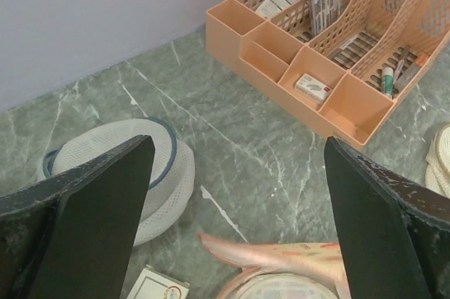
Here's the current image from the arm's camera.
Robot self-check: advance 8 inches in gripper direction; still short of the small box at pixel (x=308, y=85)?
=> yes
The gripper needs to line up with the small box at pixel (x=308, y=85); what side-to-side move does that take? Measure in inches. Roughly is fine.
=> right by 4 inches
